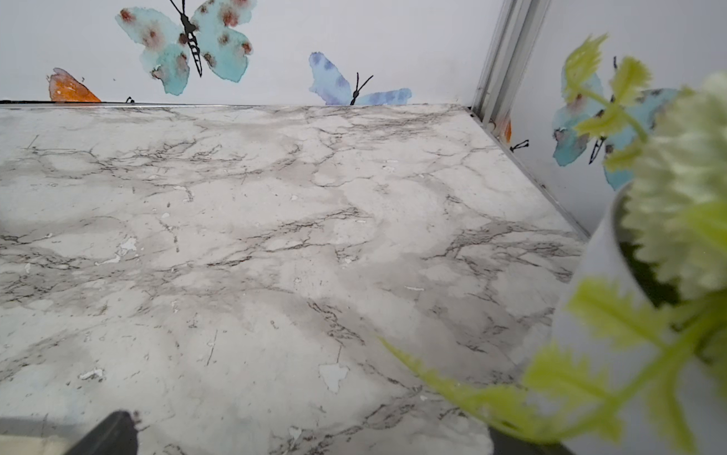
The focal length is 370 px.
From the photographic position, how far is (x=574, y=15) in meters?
0.418

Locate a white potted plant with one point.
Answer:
(720, 237)

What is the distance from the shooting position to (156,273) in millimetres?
227

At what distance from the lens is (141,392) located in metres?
0.174

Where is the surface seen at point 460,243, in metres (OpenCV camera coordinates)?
(0.071, 0.011, 0.297)

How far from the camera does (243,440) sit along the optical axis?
6.67 inches

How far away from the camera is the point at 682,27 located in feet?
1.079

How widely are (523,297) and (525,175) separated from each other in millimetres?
156

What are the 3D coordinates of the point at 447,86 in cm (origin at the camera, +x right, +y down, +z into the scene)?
(10.0, -16.5, 48.7)

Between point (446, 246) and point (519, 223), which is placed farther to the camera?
point (519, 223)

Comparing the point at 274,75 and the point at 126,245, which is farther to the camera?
the point at 274,75

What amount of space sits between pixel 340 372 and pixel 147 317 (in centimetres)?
11.7

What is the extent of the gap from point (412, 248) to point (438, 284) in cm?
3.4

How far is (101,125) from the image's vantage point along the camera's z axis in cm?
34.3

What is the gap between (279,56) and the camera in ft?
1.378

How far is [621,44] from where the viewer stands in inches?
14.77

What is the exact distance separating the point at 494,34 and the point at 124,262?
450mm

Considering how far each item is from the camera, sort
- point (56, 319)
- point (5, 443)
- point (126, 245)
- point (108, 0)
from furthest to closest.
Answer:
1. point (108, 0)
2. point (126, 245)
3. point (56, 319)
4. point (5, 443)
